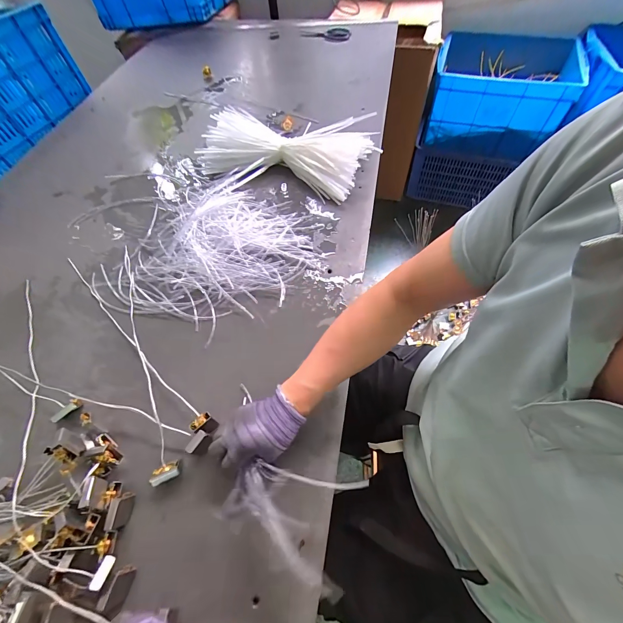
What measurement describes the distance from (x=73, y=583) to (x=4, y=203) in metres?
0.848

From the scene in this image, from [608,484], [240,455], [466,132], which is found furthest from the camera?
[466,132]

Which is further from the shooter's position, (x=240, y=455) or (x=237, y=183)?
(x=237, y=183)

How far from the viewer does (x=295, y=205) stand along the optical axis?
71.7cm

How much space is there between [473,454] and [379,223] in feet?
5.400

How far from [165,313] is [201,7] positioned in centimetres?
149.8

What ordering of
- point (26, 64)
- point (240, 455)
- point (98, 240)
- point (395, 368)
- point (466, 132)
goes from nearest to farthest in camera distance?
point (240, 455)
point (395, 368)
point (98, 240)
point (26, 64)
point (466, 132)

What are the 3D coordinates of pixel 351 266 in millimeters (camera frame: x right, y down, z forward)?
(79, -90, 620)

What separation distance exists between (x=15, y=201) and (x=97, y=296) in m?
0.416

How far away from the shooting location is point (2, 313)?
1.960ft

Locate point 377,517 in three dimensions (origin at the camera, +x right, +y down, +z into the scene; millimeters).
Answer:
(95, 296, 446)

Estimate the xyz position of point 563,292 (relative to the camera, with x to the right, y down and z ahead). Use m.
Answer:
(0.159, -0.012, 0.195)

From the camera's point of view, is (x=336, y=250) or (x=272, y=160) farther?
(x=272, y=160)

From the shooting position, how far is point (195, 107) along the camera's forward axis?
1.013 metres

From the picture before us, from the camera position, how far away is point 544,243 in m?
0.223

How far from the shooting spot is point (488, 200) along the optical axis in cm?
28.8

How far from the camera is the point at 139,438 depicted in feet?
1.559

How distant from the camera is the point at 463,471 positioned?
0.290 meters

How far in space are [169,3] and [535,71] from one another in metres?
1.627

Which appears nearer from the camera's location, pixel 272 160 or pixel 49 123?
pixel 272 160

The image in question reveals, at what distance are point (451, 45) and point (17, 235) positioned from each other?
1.679 meters

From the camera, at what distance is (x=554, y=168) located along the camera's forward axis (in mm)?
227

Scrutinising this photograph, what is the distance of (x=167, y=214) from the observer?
29.24 inches
